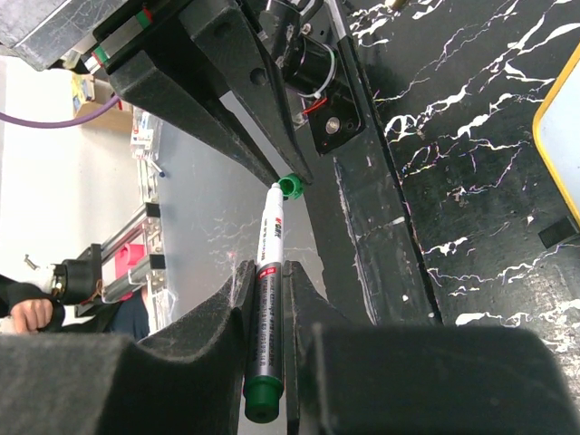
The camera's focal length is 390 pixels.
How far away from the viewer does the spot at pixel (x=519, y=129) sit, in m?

0.321 meters or so.

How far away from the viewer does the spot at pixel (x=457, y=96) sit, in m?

0.363 meters or so.

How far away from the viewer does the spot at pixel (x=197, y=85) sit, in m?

0.191 meters or so.

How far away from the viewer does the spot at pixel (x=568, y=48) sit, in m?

0.302 meters or so.

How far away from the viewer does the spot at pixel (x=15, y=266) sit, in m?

0.875 meters or so.

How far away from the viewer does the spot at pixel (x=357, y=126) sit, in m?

0.444 meters or so.

